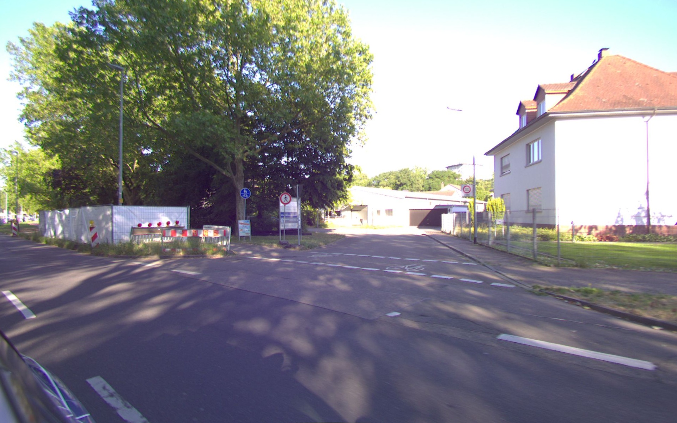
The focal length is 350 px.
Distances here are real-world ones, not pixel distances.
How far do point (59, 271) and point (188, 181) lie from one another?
1076 inches

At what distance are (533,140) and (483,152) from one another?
8.79 meters

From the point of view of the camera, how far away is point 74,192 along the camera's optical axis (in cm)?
5265

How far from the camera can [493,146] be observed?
3203cm

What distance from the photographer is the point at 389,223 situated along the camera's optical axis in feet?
142

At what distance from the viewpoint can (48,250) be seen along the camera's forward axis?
17.7m

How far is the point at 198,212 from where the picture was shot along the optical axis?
29.7 meters

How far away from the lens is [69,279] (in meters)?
8.31

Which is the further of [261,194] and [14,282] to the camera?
[261,194]

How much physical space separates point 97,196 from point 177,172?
63.5 ft

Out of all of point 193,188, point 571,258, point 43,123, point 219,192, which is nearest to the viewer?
point 571,258

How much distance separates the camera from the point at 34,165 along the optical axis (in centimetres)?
6721

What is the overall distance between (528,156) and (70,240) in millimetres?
28439

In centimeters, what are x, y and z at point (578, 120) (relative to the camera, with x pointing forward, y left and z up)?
(1978, -1377, 490)

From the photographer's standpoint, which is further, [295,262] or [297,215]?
[297,215]

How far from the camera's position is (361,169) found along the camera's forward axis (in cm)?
2755

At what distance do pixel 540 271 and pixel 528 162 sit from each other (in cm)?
1848

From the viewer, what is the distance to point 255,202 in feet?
82.6

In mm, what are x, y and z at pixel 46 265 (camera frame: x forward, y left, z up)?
(10808, 8810, -1665)

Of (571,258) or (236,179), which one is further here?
(236,179)

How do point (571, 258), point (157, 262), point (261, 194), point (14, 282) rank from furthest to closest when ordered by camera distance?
point (261, 194), point (157, 262), point (571, 258), point (14, 282)

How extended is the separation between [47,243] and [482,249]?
24.8 meters

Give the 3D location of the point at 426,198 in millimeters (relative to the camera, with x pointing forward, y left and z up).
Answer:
(46765, -12449, 1468)
